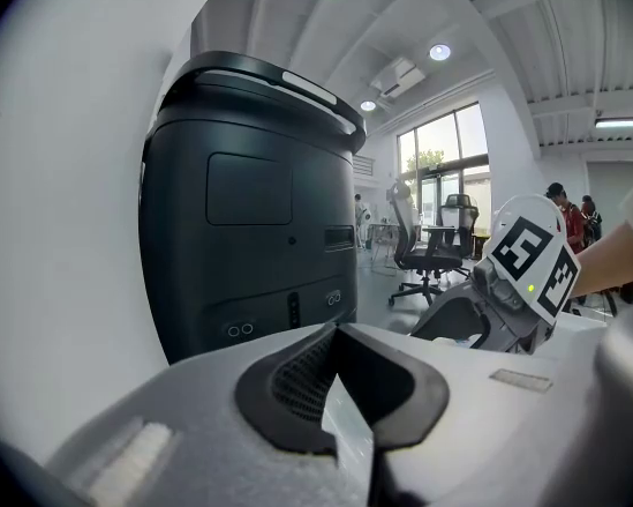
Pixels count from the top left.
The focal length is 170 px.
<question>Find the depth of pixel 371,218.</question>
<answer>Somewhere near 4684 mm.</answer>
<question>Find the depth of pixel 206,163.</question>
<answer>Somewhere near 240 mm.</answer>
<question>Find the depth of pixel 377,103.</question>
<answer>Somewhere near 4157 mm.</answer>
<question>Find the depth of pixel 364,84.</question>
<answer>Somewhere near 3653 mm.</answer>
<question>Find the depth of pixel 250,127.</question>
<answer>Somewhere near 266 mm.</answer>
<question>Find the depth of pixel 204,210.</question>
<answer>Somewhere near 252 mm.</answer>
